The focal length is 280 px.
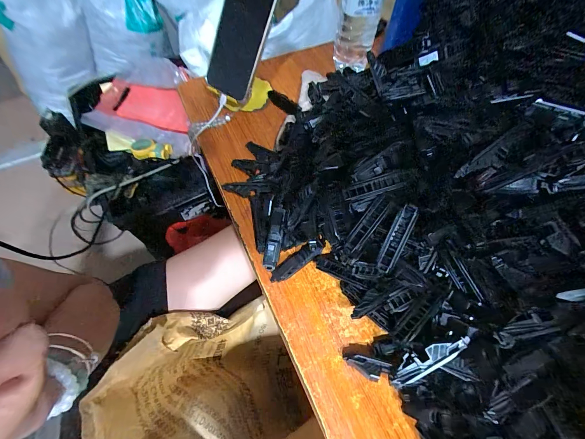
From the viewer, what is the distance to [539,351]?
0.229m

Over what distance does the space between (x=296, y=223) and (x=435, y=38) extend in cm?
27.3

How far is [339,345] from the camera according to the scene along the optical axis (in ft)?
1.022

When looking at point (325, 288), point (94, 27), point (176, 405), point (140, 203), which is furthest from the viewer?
point (94, 27)

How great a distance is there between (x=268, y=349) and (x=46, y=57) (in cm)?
126.1

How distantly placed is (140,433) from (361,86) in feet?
1.889

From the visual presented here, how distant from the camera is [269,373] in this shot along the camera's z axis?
0.639 metres

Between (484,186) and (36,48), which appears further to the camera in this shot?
(36,48)

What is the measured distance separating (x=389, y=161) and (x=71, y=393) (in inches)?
13.41

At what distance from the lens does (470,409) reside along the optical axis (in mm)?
255

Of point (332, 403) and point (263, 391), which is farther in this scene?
point (263, 391)

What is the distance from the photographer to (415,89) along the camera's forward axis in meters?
0.323

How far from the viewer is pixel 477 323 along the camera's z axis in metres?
0.262

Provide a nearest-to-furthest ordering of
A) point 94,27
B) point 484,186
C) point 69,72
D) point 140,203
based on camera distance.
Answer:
point 484,186, point 140,203, point 94,27, point 69,72

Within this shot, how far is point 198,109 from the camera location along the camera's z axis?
19.16 inches

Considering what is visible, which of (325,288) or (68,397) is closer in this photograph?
(68,397)

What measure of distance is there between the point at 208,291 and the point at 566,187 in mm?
453

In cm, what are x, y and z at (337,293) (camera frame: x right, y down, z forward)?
(5.4, 9.0, 33.9)

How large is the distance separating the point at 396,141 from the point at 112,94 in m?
0.983

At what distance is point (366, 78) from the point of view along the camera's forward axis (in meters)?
0.369

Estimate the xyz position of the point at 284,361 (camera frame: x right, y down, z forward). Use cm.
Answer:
(-1.8, 34.4, 67.7)

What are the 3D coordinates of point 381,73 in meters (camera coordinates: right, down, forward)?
(0.112, -0.183, 0.351)

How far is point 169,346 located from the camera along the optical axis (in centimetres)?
38.7
